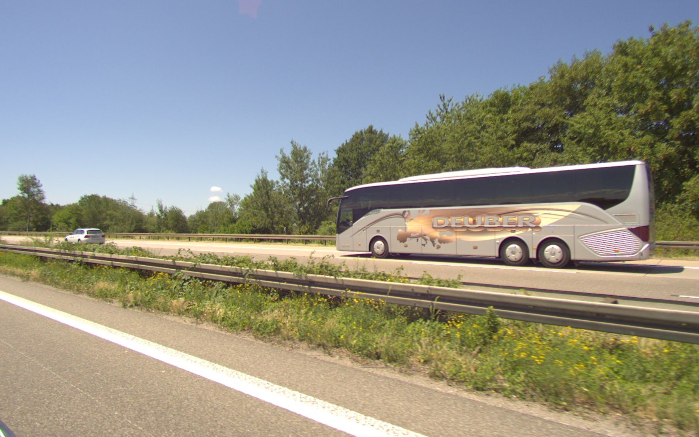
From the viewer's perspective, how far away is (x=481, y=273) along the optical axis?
1368cm

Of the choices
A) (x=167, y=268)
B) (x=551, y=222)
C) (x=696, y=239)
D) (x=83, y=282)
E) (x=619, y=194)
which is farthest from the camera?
(x=551, y=222)

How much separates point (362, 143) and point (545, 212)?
5398cm

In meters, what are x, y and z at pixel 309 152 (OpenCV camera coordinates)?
(-3.79, -6.17, 40.71)

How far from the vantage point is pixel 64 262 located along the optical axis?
13384 mm

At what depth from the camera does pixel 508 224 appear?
15.9 metres

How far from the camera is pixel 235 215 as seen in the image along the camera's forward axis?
5313 centimetres

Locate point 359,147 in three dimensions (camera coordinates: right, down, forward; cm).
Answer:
(147, -1028, 6357)

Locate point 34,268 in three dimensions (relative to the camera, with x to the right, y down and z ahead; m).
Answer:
(-10.77, 1.67, 14.31)

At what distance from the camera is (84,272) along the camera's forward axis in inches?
463

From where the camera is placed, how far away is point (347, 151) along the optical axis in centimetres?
6655

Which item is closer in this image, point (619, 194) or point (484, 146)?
point (619, 194)

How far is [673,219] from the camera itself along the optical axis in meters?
13.0

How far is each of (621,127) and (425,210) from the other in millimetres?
15323

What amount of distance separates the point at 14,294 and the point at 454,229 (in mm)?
14209

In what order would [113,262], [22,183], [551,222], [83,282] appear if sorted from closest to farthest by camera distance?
[83,282]
[113,262]
[551,222]
[22,183]

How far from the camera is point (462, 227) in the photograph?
1710 centimetres

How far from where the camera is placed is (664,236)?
13097 millimetres

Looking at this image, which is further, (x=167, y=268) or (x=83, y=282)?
(x=83, y=282)

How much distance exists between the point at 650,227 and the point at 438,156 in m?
19.1

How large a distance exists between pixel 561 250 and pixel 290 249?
661 inches

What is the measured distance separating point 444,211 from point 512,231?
2.81 metres

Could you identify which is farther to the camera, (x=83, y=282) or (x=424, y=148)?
(x=424, y=148)
